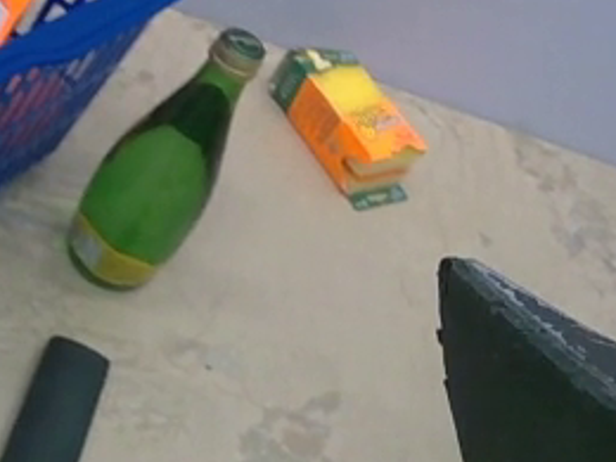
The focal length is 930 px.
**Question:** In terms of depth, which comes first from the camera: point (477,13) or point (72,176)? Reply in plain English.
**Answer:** Point (72,176) is closer.

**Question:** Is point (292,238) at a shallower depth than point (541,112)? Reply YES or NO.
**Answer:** YES

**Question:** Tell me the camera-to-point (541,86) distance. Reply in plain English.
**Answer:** The depth is 37.2 inches.

